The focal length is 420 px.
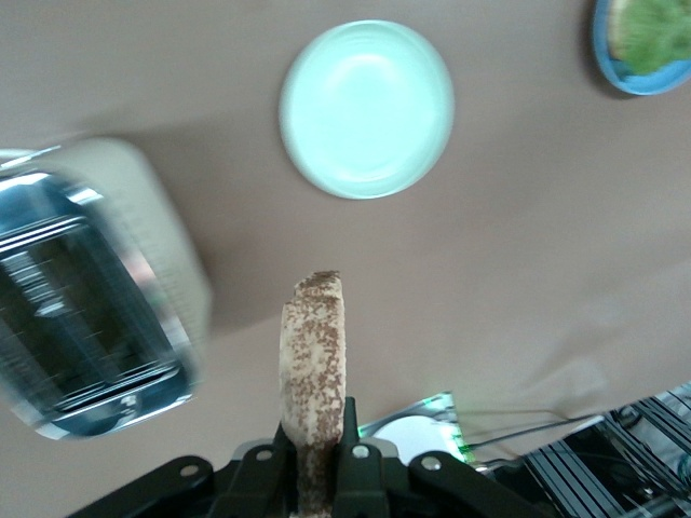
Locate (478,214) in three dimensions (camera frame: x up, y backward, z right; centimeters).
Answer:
(7.1, -60.4, 18.8)

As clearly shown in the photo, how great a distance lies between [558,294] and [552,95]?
12.70 inches

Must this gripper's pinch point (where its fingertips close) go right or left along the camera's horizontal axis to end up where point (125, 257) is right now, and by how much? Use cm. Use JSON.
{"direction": "left", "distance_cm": 16.9}

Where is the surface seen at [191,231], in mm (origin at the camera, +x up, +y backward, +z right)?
(40, -516, -194)

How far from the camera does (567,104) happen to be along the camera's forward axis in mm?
570

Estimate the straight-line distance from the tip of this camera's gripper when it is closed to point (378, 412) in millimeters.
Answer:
583

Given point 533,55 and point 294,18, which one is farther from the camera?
point 533,55

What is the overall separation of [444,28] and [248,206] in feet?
1.042

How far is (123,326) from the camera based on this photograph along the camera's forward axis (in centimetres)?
36.6

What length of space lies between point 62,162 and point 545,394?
0.832m

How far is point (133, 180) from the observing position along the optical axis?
398 mm

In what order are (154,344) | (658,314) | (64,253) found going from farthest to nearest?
(658,314)
(154,344)
(64,253)

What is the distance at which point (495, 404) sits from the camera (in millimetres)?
771

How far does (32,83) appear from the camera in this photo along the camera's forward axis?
1.378 feet

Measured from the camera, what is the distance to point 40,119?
43.3 centimetres

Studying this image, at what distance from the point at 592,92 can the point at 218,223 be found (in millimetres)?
535

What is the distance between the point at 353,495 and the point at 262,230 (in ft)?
1.540

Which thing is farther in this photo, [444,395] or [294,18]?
[444,395]

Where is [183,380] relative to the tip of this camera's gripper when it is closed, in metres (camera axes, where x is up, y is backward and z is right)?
(-0.047, -0.226, -0.145)

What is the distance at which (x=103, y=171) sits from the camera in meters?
0.350

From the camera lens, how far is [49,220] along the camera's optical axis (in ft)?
1.006

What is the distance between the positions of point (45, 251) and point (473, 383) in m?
0.655

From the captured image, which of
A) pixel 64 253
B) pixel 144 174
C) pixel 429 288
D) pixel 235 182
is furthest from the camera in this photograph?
pixel 429 288

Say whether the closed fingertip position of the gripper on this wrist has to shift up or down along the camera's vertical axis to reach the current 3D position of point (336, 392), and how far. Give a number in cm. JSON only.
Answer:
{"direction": "up", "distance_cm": 2.4}

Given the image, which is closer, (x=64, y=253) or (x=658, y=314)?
(x=64, y=253)

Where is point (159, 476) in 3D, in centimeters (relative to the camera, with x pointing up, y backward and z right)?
(-5.5, -10.7, -4.9)

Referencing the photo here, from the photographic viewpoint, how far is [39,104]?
16.84 inches
